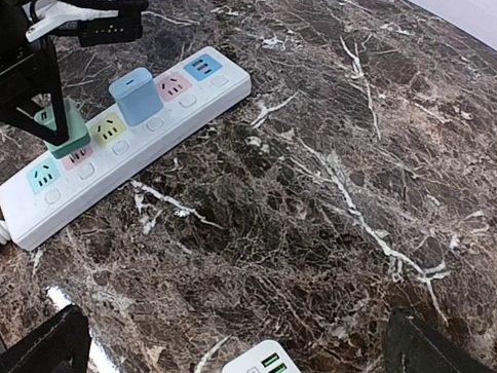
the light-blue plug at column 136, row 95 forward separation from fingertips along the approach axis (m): 0.254
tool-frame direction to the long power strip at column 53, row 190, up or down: down
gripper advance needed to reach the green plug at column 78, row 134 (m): 0.218
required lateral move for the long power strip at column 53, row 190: left
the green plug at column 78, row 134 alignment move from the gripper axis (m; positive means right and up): (-0.147, -0.028)
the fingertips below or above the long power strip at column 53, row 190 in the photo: below
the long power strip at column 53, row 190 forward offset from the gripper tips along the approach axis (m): 0.204
